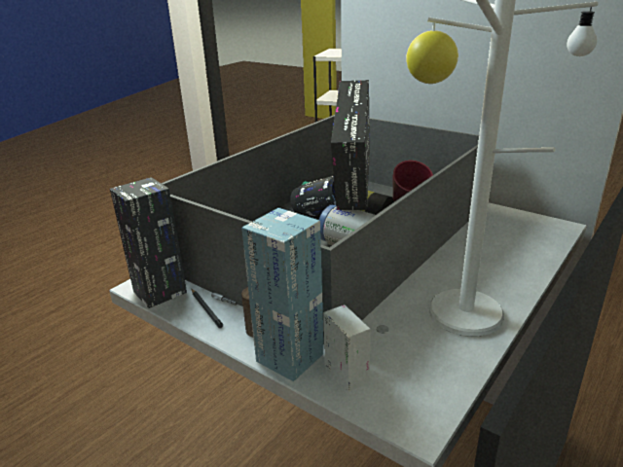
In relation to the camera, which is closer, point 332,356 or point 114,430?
point 332,356

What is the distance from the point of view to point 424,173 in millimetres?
1095

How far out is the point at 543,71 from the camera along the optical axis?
1.078 meters

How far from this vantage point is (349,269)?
77.0 cm

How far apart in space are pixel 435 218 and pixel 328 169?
44.4 cm

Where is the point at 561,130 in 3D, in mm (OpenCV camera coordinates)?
(526, -217, 1101)

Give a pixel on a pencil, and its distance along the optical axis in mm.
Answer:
[207, 309], 873 mm

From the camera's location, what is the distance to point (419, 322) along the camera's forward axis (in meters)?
0.839

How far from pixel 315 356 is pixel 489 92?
43.4 centimetres

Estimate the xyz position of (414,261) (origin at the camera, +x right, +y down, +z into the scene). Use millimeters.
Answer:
(189, 51, 961)

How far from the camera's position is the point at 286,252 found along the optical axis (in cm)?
63.6

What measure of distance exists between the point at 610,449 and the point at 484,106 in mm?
1123

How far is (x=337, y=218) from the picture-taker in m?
1.013

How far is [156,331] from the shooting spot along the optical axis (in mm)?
1851

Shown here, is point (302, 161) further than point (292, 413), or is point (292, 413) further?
point (292, 413)

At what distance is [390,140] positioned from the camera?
1280 mm

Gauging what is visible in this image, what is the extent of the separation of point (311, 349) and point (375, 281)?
0.559ft

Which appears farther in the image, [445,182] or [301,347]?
[445,182]

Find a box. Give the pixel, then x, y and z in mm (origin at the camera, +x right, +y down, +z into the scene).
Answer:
(149,240), at (-265, 12, 853)
